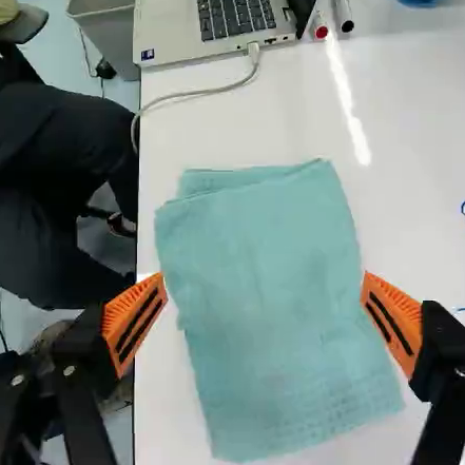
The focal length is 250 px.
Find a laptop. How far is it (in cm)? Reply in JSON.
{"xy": [199, 8], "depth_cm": 36.1}
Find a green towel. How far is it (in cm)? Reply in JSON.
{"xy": [257, 246], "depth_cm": 23.8}
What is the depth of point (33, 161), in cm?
53.9
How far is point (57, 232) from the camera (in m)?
0.539
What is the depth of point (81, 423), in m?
0.084
